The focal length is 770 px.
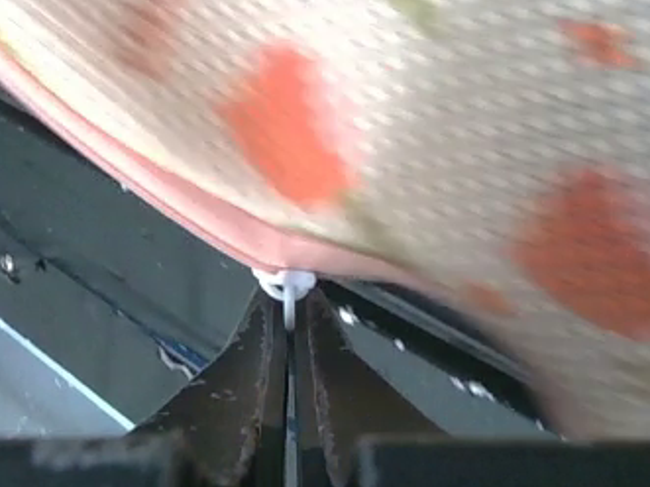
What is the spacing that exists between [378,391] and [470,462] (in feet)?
0.20

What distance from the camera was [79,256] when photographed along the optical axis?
347 millimetres

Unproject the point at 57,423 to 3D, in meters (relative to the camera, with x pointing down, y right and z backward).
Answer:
(0.097, -0.144, -0.414)

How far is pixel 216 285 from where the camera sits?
0.30 metres

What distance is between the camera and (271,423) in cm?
8.6

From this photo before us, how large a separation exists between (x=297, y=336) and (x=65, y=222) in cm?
25.6

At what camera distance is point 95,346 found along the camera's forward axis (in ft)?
1.18

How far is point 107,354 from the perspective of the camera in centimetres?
35.6

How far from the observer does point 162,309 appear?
32.3 cm

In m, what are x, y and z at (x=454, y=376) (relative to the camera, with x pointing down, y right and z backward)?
(0.041, 0.040, -0.245)

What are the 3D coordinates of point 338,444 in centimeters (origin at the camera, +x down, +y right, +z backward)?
(1.9, 0.1, -7.6)

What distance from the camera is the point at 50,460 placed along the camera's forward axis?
33 millimetres

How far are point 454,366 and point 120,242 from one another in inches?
6.13

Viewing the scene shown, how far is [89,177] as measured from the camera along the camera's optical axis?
0.33 m

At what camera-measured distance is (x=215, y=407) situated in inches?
3.46
